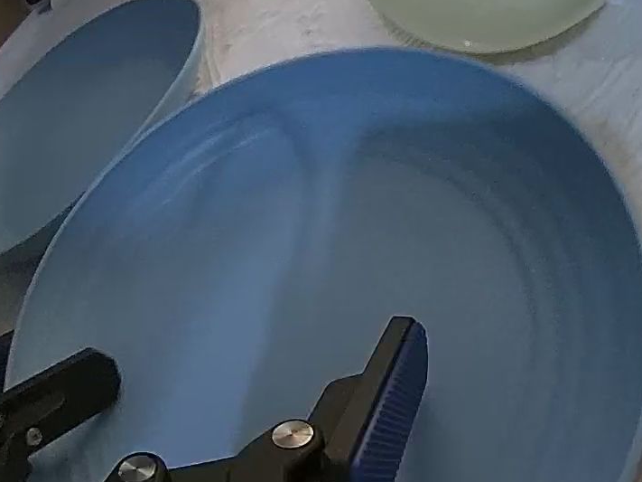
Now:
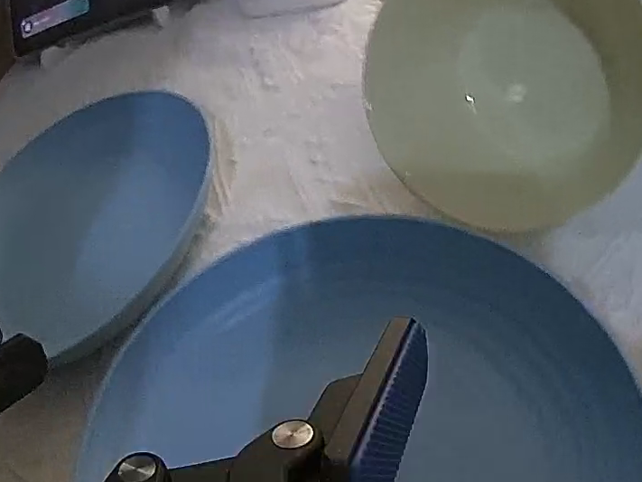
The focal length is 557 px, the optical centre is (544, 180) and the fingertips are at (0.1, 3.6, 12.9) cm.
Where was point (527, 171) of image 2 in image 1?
[519, 2]
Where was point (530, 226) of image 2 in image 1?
[524, 45]
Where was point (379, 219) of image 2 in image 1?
[362, 51]
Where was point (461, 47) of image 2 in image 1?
out of view
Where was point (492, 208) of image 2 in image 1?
[483, 33]
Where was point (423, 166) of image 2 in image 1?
[411, 8]
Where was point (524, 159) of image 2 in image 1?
out of view
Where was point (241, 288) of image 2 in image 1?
[215, 131]
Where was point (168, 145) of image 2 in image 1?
[165, 40]
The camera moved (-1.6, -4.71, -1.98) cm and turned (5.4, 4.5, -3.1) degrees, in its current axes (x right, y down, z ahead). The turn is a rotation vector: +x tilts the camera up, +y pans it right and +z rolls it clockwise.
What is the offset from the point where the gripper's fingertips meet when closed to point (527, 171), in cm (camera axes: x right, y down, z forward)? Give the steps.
In image 1: (519, 2)
Lens distortion: small
With the camera's turn undone = (519, 2) rotated by (-5.4, -4.5, 3.1) degrees = (484, 55)
Parallax in y = 55 − 171 = -116 px
Pixels from centre = 55 − 180 = -125 px
Depth = (focal length × move down − pixels from centre × move ahead) ÷ parallax = (557 × (-4.71) − (-125) × (-1.98)) ÷ (-116) = (-2623.47 − 247.5) ÷ (-116) = -2870.97 ÷ (-116) = 24.7 cm
Right of the camera = (x − centre x) × depth ÷ focal length = (527 − 544) × 24.7 ÷ 557 = -0.8 cm
Down from the camera = (y − centre y) × depth ÷ focal length = (171 − 180) × 24.7 ÷ 557 = -0.4 cm
From the fingertips = (right, down, depth) − fingertips = (-0.8, -0.4, 24.7) − (0.1, 3.6, 12.9) = (-0.9, -4.0, 11.8) cm
Between the fingers? no
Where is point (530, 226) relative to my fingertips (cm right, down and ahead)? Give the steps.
In image 1: (524, 45)
Lens distortion: small
With the camera's turn undone = (524, 45) rotated by (-5.4, -4.5, 3.1) degrees = (487, 97)
Parallax in y = 97 − 226 = -129 px
Pixels from centre = 97 − 180 = -83 px
Depth = (focal length × move down − pixels from centre × move ahead) ÷ parallax = (557 × (-4.71) − (-83) × (-1.98)) ÷ (-129) = (-2623.47 − 164.34) ÷ (-129) = -2787.81 ÷ (-129) = 21.6 cm
Right of the camera = (x − centre x) × depth ÷ focal length = (530 − 544) × 21.6 ÷ 557 = -0.5 cm
Down from the camera = (y − centre y) × depth ÷ focal length = (226 − 180) × 21.6 ÷ 557 = 1.8 cm
From the fingertips = (right, down, depth) − fingertips = (-0.5, 1.8, 21.6) − (0.1, 3.6, 12.9) = (-0.6, -1.8, 8.7) cm
Between the fingers? no
